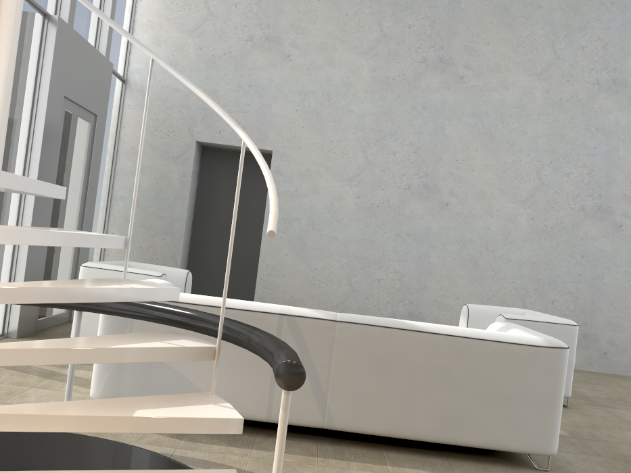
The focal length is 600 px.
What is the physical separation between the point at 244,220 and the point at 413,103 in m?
2.46

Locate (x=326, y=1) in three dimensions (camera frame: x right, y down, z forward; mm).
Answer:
(135, -2759, 7019)

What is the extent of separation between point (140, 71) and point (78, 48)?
157cm

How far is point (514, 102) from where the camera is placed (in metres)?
7.00

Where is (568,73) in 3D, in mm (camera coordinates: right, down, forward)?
(2963, -1905, 7000)

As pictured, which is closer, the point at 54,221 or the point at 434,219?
the point at 54,221

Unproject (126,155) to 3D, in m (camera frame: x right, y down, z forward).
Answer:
(-2.20, -0.95, 7.00)

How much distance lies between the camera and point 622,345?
22.8 feet

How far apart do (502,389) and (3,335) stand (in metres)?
3.97

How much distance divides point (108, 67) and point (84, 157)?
100 cm

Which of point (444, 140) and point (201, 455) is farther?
point (444, 140)

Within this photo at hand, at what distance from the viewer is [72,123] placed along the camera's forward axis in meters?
5.59

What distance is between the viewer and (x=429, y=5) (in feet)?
23.0

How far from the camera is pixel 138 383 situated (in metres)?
3.23

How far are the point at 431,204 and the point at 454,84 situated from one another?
4.71 feet

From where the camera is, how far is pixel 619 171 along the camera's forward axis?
22.9 ft

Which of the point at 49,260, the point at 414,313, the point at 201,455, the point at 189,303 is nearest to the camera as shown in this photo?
the point at 201,455

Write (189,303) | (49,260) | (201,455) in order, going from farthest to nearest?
(49,260) > (189,303) > (201,455)

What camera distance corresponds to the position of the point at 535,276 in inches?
274

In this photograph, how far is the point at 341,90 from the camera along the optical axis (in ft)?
23.0

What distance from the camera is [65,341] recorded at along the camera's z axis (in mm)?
2242

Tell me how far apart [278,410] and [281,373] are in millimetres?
1424
